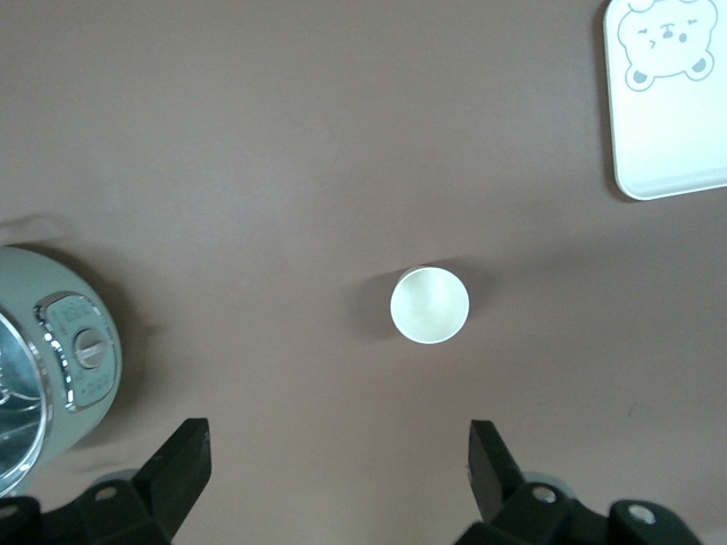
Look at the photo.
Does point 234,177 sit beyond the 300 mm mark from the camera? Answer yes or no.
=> yes
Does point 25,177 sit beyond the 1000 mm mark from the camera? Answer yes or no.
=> no
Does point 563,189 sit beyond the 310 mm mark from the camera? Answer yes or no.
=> yes
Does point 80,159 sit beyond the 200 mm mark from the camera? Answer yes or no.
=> yes
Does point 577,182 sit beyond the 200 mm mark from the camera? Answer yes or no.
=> yes
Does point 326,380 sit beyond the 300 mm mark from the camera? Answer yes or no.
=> yes
